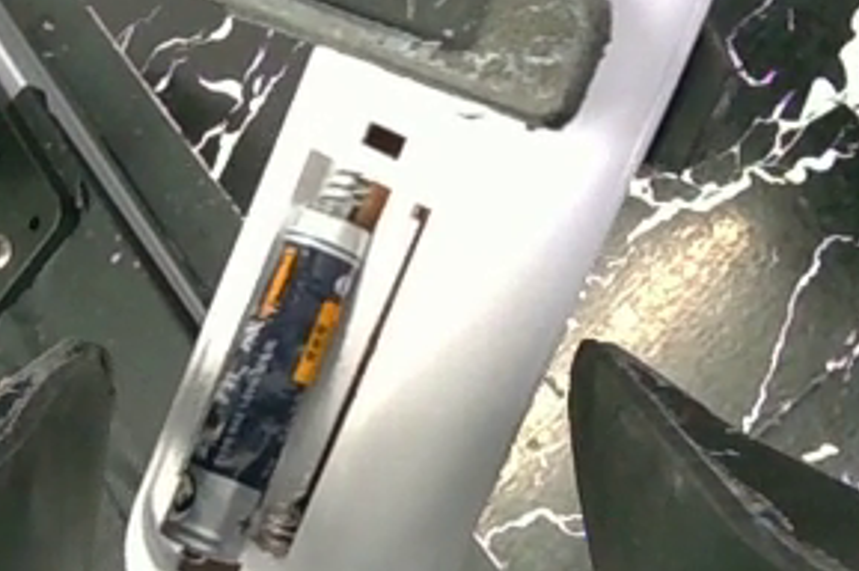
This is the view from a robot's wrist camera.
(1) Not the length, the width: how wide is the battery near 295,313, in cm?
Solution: 1.1 cm
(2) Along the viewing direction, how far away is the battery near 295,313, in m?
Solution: 0.137 m
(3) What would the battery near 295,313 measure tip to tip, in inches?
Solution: 2.0 in
